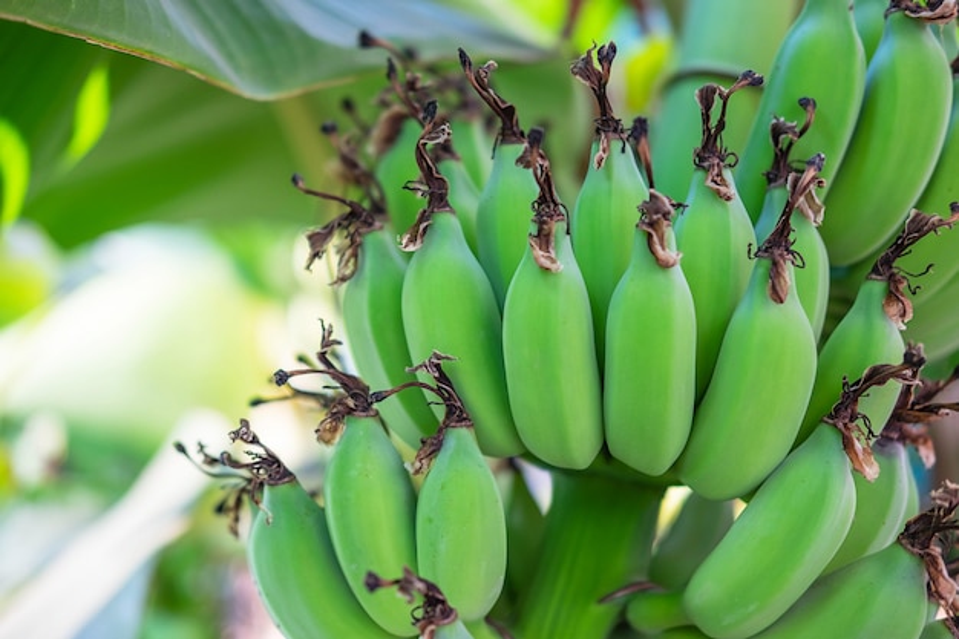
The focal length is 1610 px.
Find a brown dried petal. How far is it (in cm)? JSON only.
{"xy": [898, 301], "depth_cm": 58.6}
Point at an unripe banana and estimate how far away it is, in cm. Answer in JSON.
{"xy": [457, 311], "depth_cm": 59.8}
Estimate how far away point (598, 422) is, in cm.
59.4
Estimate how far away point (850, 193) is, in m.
0.635
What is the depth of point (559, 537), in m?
0.656
